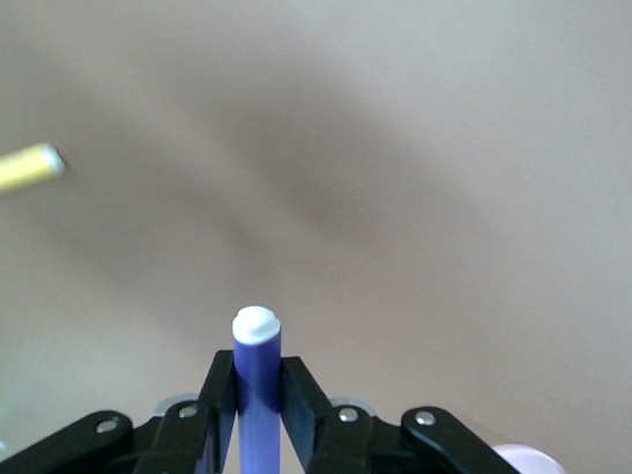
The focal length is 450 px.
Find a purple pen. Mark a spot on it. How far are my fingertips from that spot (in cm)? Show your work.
Where the fingertips would meet: pixel (262, 379), depth ≈ 16.4 cm
Purple pen: pixel (257, 328), depth ≈ 13.4 cm
Ahead = object depth - fingertip depth = 13.4 - 16.4 = -3.0 cm
Right of the fingertips ≈ 0.0 cm
Down from the fingertips ≈ -2.6 cm
Distance = sqrt(ahead^2 + right^2 + down^2) = sqrt((-3.0)^2 + 0.0^2 + (-2.6)^2) = 4.0 cm
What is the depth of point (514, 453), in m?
0.400
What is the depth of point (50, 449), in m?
0.101
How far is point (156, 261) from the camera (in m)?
0.390
